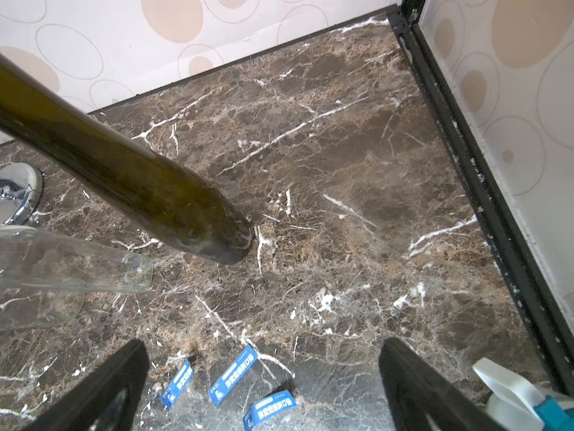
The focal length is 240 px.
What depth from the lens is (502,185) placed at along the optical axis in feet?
1.231

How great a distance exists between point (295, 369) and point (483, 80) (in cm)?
45.9

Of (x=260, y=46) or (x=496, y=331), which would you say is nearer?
(x=496, y=331)

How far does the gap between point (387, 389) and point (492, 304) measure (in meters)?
0.287

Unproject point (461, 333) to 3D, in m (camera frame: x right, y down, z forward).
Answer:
(0.197, 0.126, 0.299)

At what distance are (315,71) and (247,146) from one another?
0.585 ft

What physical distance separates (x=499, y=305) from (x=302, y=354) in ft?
0.764

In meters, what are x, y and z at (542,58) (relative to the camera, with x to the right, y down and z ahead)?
(0.282, -0.163, 0.298)

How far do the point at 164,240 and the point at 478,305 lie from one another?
35.4 centimetres

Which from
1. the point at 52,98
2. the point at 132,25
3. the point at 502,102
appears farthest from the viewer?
the point at 132,25

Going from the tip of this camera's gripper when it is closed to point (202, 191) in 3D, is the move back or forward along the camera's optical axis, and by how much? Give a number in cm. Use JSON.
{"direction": "forward", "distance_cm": 12.2}

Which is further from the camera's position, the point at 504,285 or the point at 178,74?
the point at 178,74

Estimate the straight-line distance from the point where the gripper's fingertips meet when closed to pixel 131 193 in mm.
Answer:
132

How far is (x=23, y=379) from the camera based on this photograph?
35.1 centimetres

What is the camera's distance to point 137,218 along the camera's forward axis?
0.574 ft

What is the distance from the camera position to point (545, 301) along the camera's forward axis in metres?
0.317

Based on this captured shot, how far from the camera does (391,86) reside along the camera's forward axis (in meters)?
0.408

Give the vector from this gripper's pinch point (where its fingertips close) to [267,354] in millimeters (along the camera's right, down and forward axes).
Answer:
(-19, 121, 223)

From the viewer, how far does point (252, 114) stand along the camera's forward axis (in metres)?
0.435

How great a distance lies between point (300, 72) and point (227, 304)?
0.395 m

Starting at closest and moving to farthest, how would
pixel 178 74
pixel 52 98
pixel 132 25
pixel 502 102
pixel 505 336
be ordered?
pixel 52 98
pixel 505 336
pixel 502 102
pixel 132 25
pixel 178 74

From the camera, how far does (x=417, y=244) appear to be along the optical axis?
0.333 meters

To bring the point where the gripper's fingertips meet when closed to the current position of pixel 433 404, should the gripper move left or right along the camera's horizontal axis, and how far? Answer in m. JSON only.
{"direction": "right", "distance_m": 0.050}

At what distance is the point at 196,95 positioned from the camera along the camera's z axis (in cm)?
47.0

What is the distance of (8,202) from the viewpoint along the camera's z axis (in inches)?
17.35

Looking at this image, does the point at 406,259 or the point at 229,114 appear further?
the point at 229,114

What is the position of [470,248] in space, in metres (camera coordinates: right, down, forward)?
(0.224, 0.038, 0.323)
